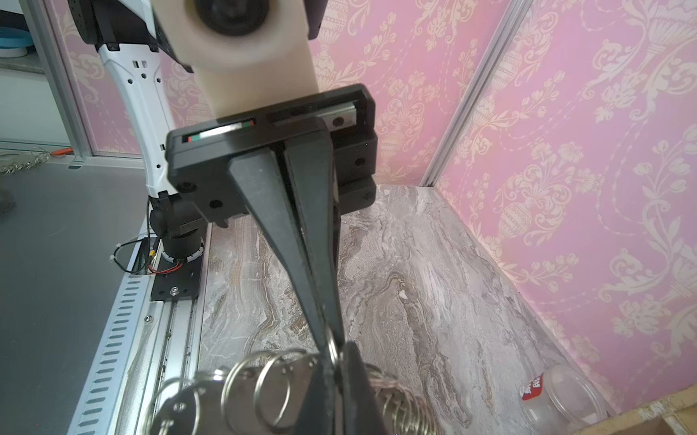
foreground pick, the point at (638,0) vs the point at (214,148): The point at (214,148).
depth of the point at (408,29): 671 millimeters.
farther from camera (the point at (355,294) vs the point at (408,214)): The point at (408,214).
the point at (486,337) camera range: 576 millimeters.
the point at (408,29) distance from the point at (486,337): 699 millimeters.
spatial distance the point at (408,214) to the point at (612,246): 432 millimeters.
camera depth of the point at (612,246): 552 millimeters.
